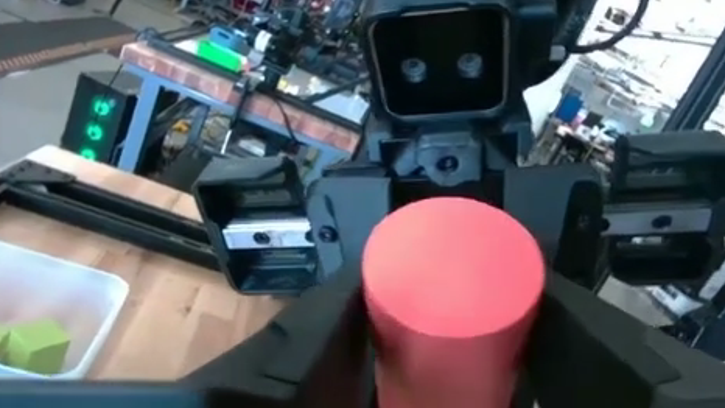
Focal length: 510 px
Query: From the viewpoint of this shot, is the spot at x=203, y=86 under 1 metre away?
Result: No.
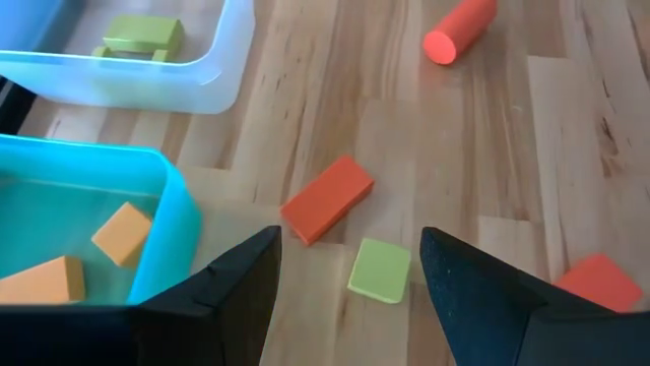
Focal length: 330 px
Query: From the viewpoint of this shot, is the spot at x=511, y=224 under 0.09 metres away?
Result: No.
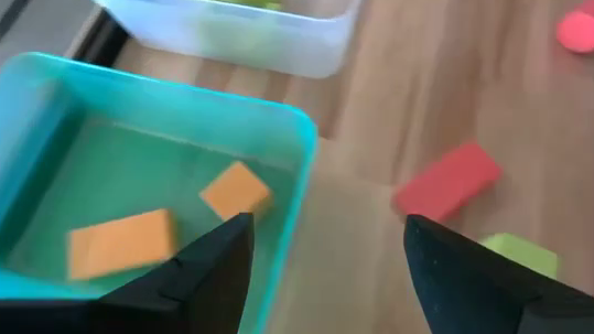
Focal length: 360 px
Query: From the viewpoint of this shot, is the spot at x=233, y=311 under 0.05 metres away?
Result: No.
